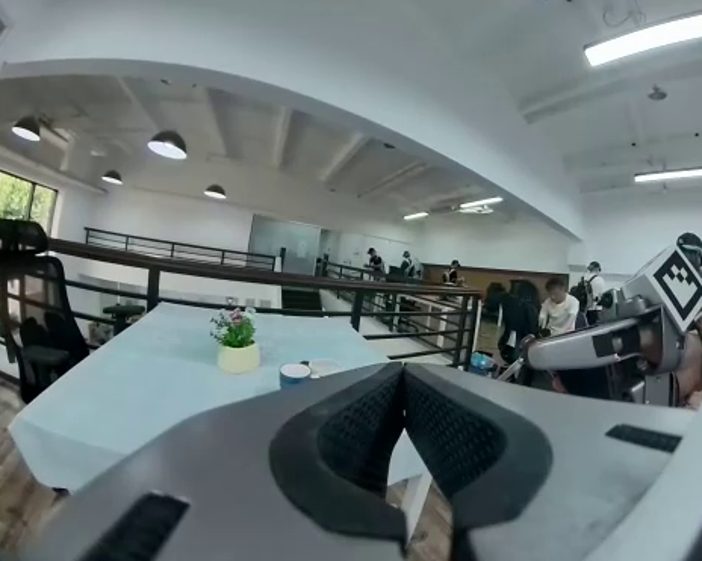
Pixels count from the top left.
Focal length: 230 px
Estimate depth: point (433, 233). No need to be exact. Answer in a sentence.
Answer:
Seen from the camera, point (433, 233) lies at a depth of 621 cm.
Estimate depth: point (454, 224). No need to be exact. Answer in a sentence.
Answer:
Seen from the camera, point (454, 224) lies at a depth of 573 cm.
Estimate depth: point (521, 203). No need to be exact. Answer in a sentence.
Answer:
Seen from the camera, point (521, 203) lies at a depth of 228 cm.
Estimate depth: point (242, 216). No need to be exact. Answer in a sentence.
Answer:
Seen from the camera, point (242, 216) lies at a depth of 650 cm.
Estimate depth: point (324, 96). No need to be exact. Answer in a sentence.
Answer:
Seen from the camera, point (324, 96) lies at a depth of 131 cm.
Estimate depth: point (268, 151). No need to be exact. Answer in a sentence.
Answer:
Seen from the camera, point (268, 151) lies at a depth of 540 cm.
